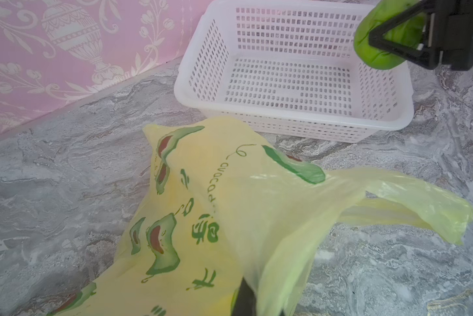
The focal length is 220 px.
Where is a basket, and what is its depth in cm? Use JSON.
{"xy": [272, 68], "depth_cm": 48.7}
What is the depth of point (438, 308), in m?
0.29
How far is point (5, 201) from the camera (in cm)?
37.2
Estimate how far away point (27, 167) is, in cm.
40.1
